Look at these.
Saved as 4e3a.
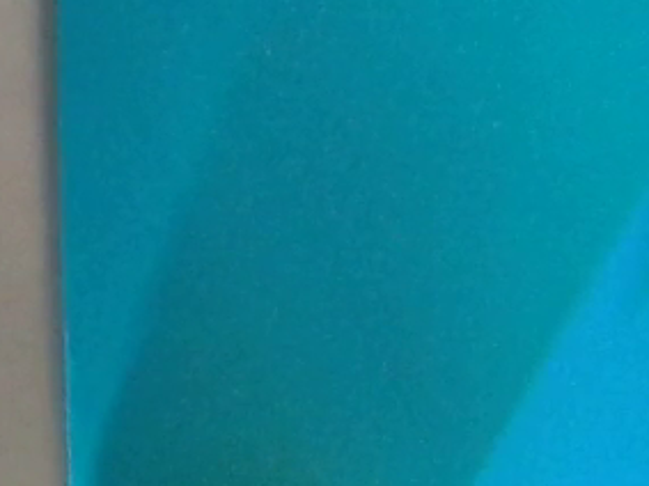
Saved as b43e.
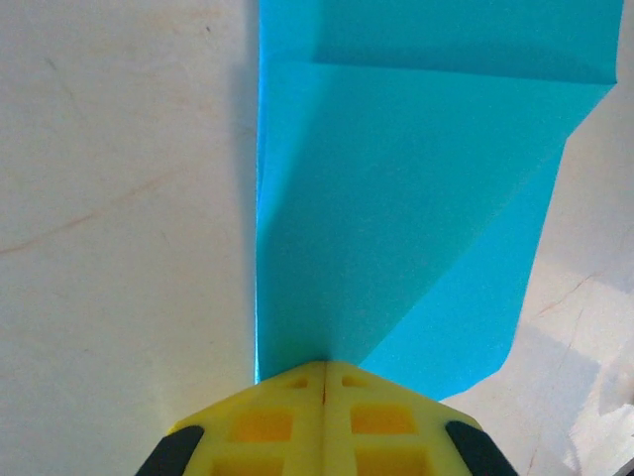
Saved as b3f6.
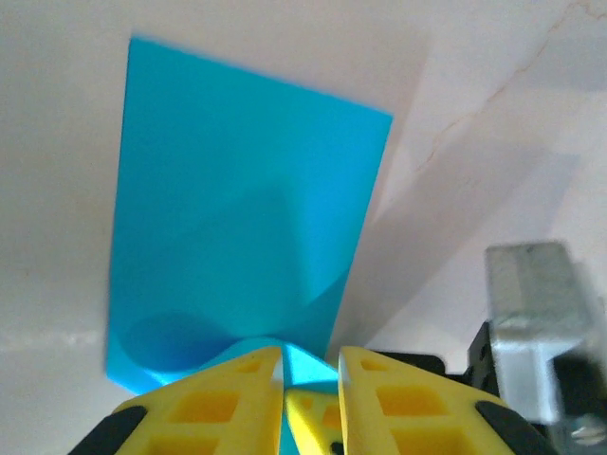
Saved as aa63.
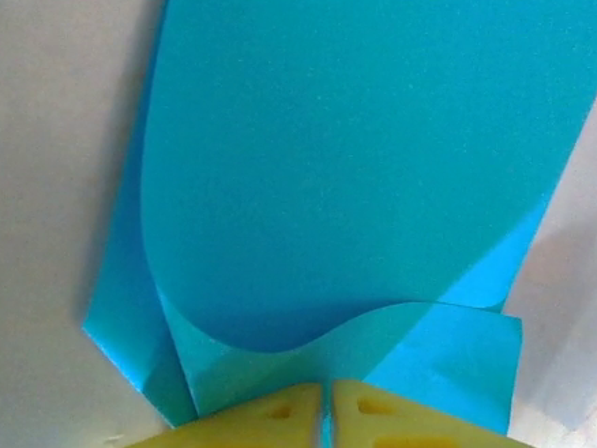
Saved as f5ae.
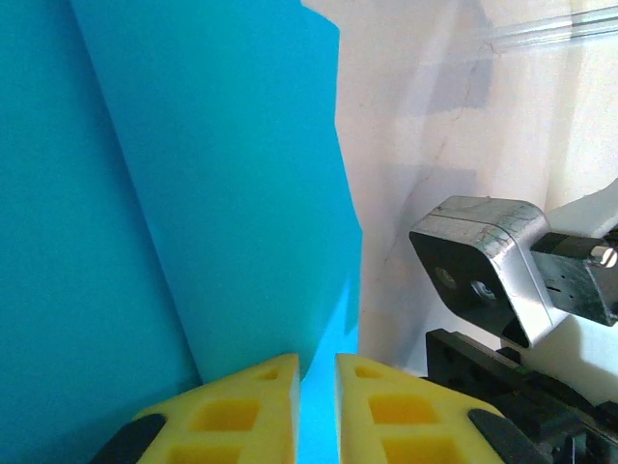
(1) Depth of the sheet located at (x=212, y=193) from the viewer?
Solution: 2.9 inches
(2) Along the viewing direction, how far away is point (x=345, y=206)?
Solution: 4.1 inches
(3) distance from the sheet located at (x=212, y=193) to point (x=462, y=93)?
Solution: 6.7 inches
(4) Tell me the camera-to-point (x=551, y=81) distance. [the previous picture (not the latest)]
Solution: 4.0 inches
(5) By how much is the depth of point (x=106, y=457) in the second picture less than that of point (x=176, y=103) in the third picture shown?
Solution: 1.3 inches
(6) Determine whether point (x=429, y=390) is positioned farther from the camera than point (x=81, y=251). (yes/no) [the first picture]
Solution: yes
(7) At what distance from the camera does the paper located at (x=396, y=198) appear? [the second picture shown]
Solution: 3.3 inches
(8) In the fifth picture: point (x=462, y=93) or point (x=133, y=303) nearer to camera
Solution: point (x=133, y=303)
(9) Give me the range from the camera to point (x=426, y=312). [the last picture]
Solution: 7.6 inches
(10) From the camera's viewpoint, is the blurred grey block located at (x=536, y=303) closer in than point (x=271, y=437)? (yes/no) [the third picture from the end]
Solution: no
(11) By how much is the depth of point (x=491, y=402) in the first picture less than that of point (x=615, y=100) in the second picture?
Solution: 1.0 inches
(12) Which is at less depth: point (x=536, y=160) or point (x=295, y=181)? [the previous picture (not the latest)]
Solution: point (x=295, y=181)
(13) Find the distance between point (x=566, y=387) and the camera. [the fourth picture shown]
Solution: 7.2 inches
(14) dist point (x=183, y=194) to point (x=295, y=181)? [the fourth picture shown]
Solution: 0.6 inches
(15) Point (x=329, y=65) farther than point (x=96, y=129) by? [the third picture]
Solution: 1.4 inches
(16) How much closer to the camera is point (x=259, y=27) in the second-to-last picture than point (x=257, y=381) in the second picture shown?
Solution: 0.9 inches
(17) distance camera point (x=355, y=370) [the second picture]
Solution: 3.3 inches
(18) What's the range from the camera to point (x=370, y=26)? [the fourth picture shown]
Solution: 2.7 inches
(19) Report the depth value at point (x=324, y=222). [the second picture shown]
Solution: 3.0 inches
